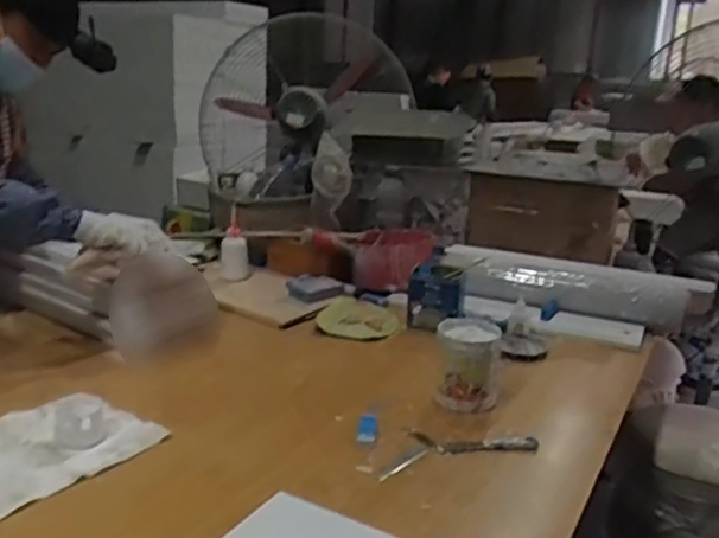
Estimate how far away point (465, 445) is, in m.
0.969
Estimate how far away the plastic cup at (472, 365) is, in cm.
109.6
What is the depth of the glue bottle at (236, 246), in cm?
157.2
